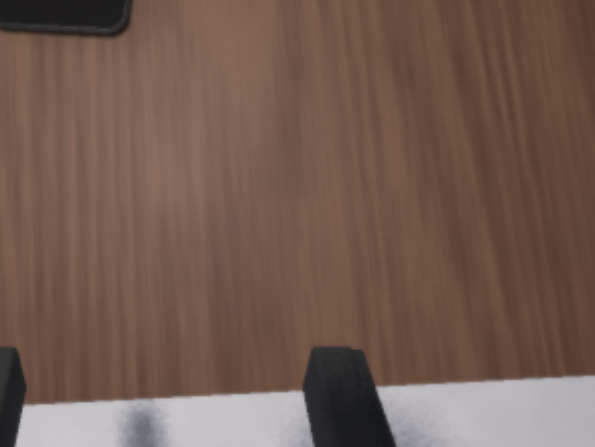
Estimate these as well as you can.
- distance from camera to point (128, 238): 11.4 inches
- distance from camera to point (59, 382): 11.1 inches
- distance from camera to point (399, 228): 12.1 inches
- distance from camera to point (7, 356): 4.7 inches
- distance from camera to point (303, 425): 11.7 inches
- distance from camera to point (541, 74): 12.5 inches
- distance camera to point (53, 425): 11.1 inches
